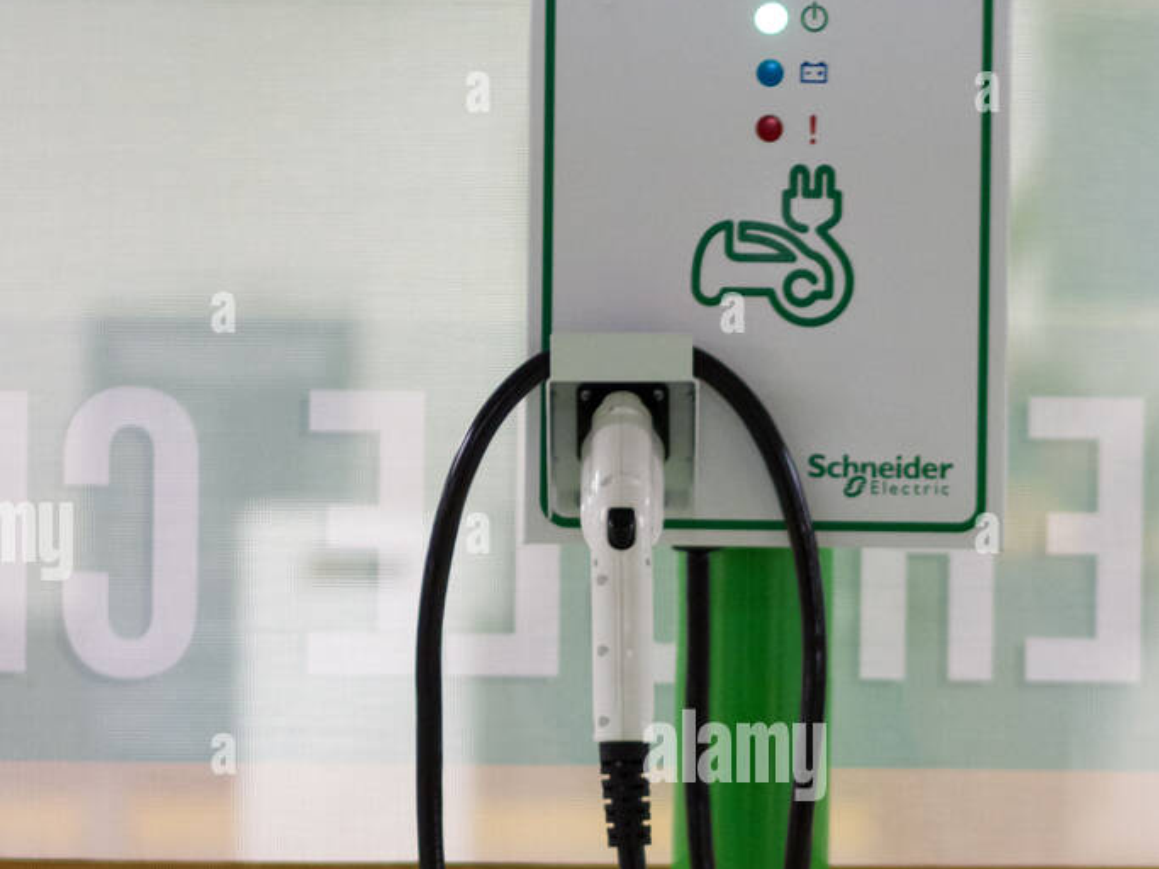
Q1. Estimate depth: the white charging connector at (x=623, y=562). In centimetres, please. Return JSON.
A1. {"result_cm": 201.3}

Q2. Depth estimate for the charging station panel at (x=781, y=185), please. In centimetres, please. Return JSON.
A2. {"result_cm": 207.8}

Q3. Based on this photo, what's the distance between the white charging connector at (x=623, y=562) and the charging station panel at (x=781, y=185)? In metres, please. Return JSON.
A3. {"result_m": 0.301}

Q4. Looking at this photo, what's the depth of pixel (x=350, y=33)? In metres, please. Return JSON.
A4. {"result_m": 2.691}

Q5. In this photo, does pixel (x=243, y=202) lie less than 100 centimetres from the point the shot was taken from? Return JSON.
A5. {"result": false}

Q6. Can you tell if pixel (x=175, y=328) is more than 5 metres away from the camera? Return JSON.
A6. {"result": false}

